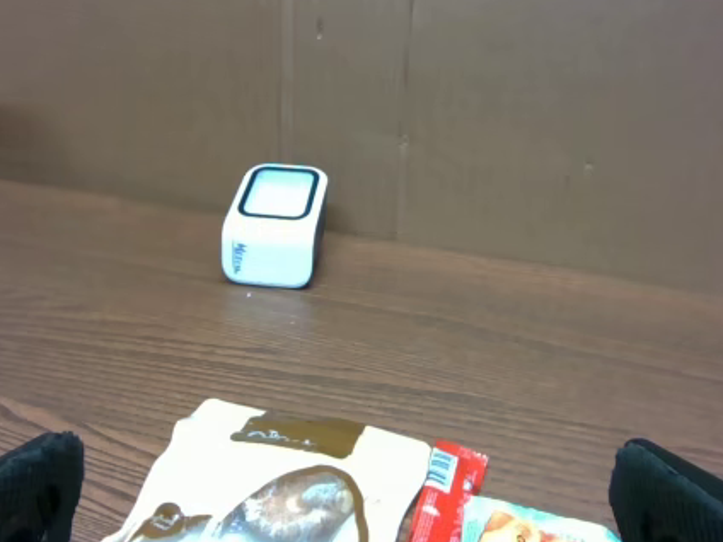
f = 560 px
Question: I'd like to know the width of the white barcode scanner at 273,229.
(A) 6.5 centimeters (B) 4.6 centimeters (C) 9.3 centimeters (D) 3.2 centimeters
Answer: C

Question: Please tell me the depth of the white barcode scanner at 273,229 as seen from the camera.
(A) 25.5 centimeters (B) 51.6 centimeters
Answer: B

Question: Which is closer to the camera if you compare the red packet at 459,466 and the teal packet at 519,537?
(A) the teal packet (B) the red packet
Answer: A

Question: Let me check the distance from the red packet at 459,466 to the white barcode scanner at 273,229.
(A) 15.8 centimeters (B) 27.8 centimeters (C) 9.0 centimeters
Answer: B

